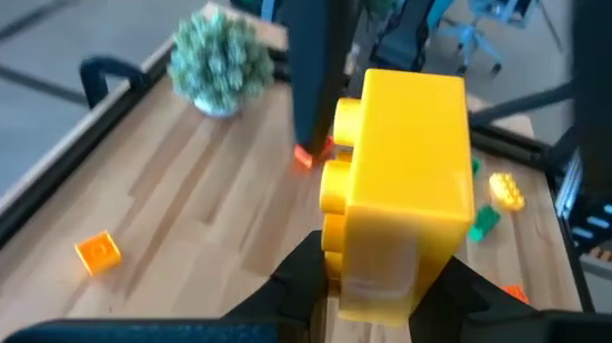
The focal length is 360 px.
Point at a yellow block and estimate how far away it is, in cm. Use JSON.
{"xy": [398, 188], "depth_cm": 6.4}
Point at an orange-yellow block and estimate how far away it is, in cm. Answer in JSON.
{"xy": [99, 252], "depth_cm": 38.6}
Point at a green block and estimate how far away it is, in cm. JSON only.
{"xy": [489, 217], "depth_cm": 57.1}
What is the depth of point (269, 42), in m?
0.75
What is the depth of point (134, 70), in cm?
55.0
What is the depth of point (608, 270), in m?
1.81
